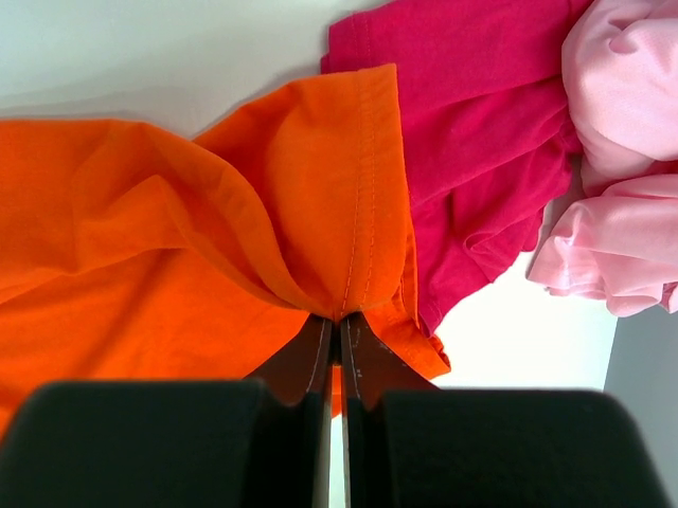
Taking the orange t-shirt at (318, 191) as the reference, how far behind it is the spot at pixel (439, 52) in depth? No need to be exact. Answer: about 0.08 meters
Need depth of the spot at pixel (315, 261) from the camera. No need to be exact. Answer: about 0.14 meters
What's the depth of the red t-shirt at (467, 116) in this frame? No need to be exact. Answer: about 0.24 meters
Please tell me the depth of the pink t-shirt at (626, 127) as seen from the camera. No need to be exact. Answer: about 0.22 meters
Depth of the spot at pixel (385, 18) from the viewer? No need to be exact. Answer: about 0.22 meters
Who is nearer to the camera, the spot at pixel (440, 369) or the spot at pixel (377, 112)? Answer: the spot at pixel (377, 112)
